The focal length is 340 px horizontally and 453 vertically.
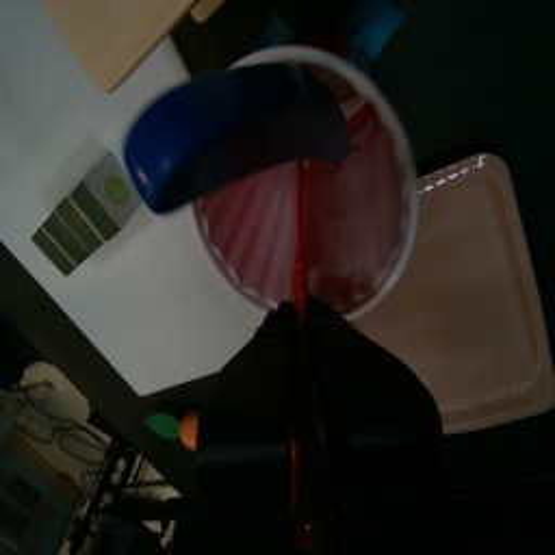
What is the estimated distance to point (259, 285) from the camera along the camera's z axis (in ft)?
0.677

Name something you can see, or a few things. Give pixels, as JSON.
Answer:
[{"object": "blue knife", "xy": [226, 120]}, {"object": "red knife", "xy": [302, 228]}]

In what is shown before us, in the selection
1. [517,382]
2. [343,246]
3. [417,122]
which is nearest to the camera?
[343,246]

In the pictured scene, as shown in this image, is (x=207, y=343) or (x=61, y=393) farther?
(x=61, y=393)

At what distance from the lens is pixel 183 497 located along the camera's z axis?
0.633 m

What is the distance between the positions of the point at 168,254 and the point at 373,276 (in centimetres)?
22.5

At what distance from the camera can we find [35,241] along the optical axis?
0.312m

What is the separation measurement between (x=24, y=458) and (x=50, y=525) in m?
0.277

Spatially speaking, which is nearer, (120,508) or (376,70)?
(376,70)

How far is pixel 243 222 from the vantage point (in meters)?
0.209

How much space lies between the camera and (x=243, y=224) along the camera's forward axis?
20.9 centimetres

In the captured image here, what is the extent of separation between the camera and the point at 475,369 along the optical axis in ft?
1.062

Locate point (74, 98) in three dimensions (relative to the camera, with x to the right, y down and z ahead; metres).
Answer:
(-0.166, -0.109, 0.271)

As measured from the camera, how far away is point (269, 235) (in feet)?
0.713

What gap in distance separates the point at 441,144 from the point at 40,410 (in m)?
1.884

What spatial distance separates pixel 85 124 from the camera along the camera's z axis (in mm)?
281

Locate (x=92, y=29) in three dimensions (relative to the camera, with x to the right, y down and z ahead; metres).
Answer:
(-0.071, -0.071, 0.128)

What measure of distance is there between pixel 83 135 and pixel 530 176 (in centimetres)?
34.5
